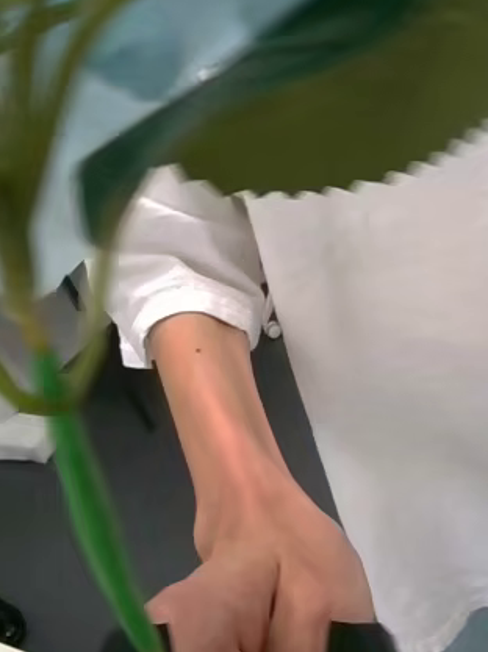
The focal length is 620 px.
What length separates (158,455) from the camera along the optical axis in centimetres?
201.4

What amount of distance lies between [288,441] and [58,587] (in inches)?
29.98

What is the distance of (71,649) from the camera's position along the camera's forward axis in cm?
146.4

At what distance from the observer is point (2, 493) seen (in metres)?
2.15

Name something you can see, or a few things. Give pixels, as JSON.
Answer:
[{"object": "thin green stem", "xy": [88, 493]}]

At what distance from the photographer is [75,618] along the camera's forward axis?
1544 mm

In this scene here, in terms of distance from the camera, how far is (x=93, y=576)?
165.2 centimetres

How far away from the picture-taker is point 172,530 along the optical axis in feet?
5.54

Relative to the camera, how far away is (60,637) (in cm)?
150.7

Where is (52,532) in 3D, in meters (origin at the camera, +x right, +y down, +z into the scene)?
(-0.590, 0.636, 1.868)

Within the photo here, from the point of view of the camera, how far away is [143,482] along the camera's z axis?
1.92 metres

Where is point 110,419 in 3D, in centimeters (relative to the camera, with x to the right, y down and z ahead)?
(-50.7, 35.7, 232.2)
